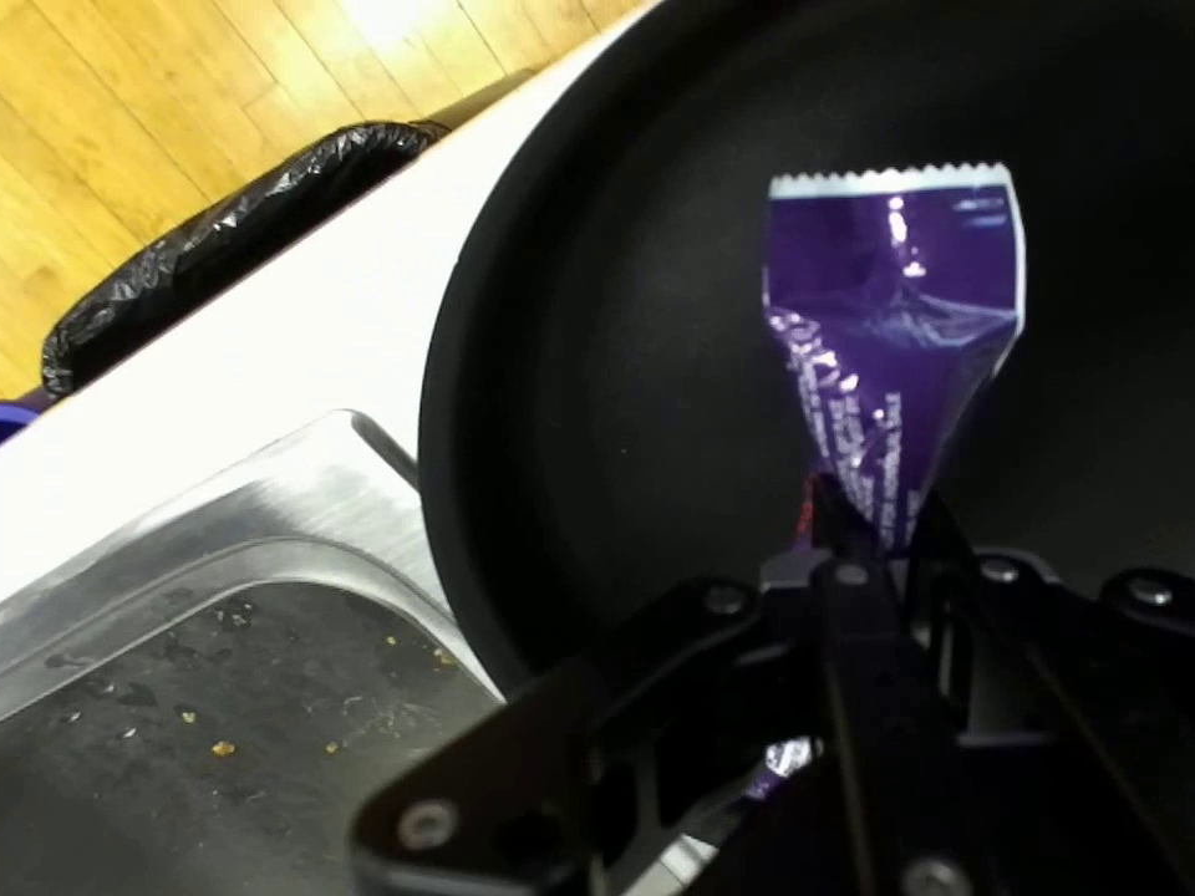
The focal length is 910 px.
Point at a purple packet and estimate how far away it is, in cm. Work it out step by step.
Location: (891, 271)
Endpoints: (789, 366), (1007, 354)
Size in pixels = sqrt((1007 - 789)^2 + (366 - 354)^2) = 218 px
Real size: about 3.4 cm
Depth = focal length * real size / size in pixels = 910 * 3.4 / 218 = 14.2 cm
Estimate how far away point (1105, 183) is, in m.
0.23
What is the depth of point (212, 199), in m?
1.29
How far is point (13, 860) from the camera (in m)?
0.50
